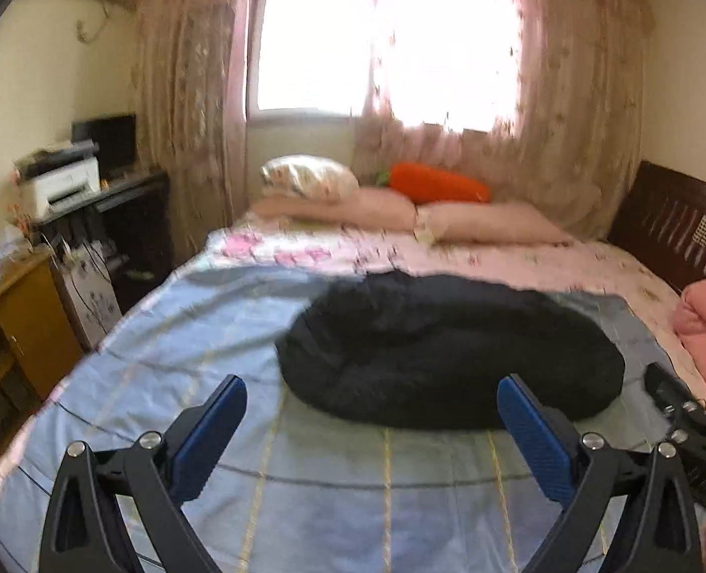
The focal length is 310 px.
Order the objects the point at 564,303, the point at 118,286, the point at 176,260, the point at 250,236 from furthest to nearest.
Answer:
the point at 176,260 > the point at 118,286 > the point at 250,236 > the point at 564,303

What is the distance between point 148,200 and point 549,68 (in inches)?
85.65

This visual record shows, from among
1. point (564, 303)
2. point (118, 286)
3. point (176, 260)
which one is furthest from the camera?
point (176, 260)

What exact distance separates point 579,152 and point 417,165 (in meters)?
0.901

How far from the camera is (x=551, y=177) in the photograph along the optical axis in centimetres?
124.7

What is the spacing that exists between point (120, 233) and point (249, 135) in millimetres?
932

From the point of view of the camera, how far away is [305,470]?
1.070 feet

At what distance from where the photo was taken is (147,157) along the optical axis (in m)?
1.402

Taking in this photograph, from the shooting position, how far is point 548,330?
43.0cm

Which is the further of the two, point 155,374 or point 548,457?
point 155,374

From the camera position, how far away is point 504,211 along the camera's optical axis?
1.162 metres

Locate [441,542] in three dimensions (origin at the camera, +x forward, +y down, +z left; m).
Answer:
(0.242, 0.287, -0.095)

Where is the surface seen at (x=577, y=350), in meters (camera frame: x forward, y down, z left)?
(0.409, 0.108, -0.378)

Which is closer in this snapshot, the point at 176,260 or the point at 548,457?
the point at 548,457

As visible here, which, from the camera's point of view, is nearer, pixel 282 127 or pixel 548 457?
pixel 548 457

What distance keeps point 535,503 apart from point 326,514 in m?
0.265

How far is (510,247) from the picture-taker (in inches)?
41.21

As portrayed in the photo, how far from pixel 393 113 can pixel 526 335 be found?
119.3cm

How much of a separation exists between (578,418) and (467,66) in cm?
142.2

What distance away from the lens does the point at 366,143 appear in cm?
131.3

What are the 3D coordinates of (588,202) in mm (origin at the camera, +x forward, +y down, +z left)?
(1231, -460, -1245)

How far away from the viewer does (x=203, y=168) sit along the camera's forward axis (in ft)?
4.311

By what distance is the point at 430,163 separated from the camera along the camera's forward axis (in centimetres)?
133.8
